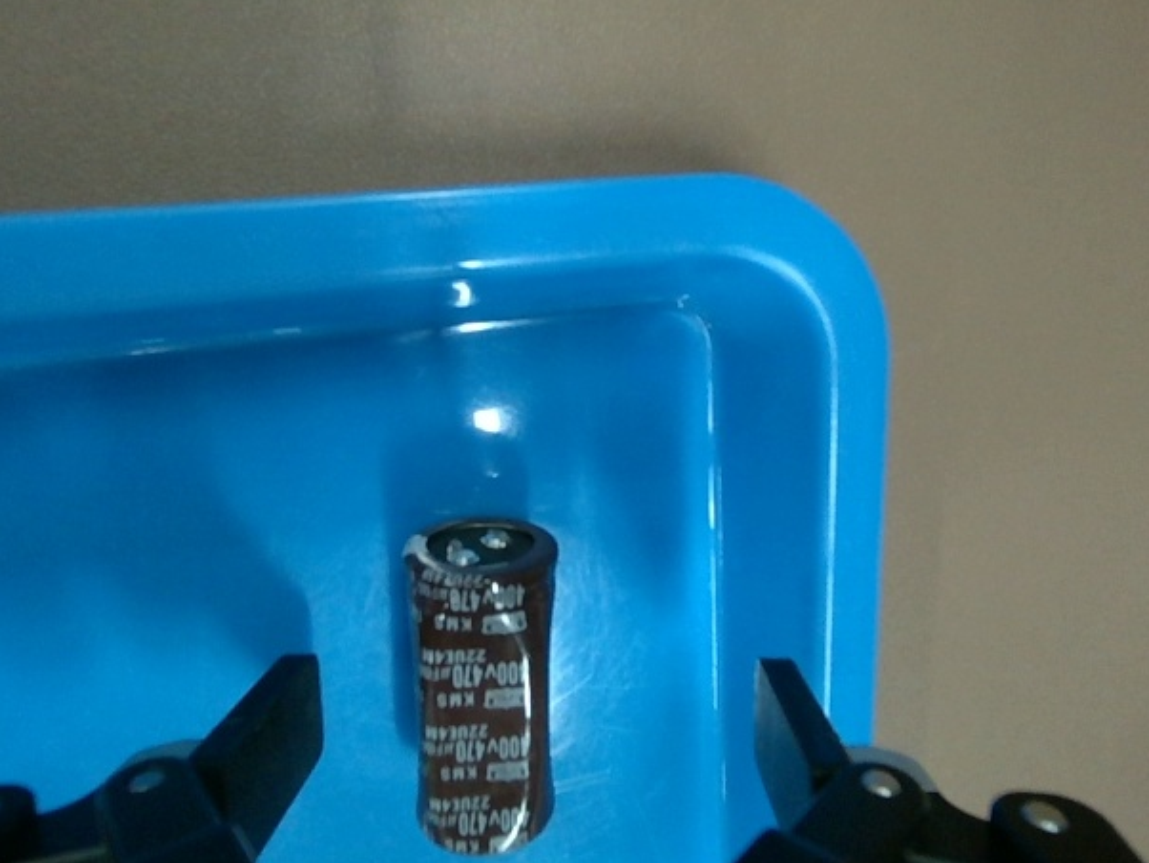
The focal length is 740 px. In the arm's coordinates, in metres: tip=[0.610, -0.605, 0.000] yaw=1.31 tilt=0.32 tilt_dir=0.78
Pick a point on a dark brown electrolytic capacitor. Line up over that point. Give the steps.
Dark brown electrolytic capacitor: at (478, 680)
Spot straight below the gripper: (538, 700)
Gap right in the picture: about -0.015 m
Gap up in the picture: about 0.021 m
Picture right, in the arm's axes = (cos(yaw), sin(yaw)) = (cos(1.31), sin(1.31)) = (0.258, 0.966)
Picture up, in the arm's axes = (-sin(yaw), cos(yaw)) = (-0.966, 0.258)
Move = gap right * picture right + gap up * picture up = -0.015 * (0.258, 0.966) + 0.021 * (-0.966, 0.258) = (-0.024, -0.009) m
Target = tip + move = (0.610, -0.605) + (-0.024, -0.009) = (0.586, -0.614) m
Distance to move = sqrt((-0.024)^2 + (-0.009)^2) = 0.026 m
Lined up already (within 0.02 m)? 0.026 >= 0.02, so no
